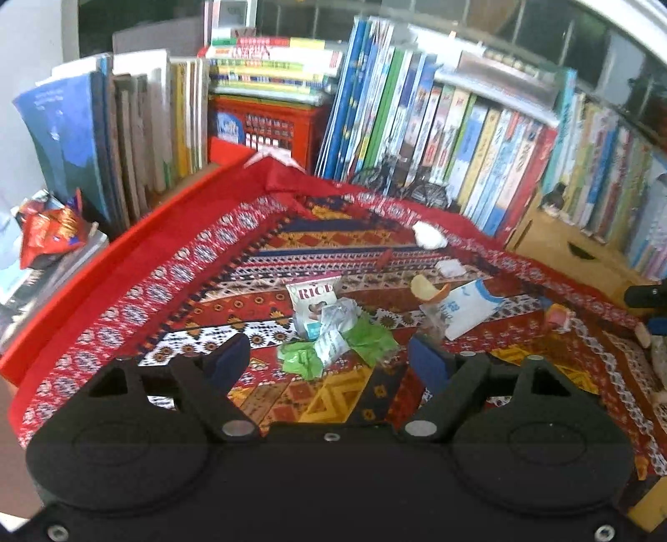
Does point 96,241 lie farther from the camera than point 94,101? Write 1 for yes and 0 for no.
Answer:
1
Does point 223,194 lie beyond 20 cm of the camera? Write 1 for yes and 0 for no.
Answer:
1
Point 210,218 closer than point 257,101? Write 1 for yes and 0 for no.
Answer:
1
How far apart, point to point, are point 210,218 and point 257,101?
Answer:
They're about 22.4 cm apart.
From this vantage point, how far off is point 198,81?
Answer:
42.5 cm, roughly.
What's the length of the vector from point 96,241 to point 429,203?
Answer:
It's about 49.1 cm.
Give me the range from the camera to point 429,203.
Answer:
Approximately 49.1 cm.
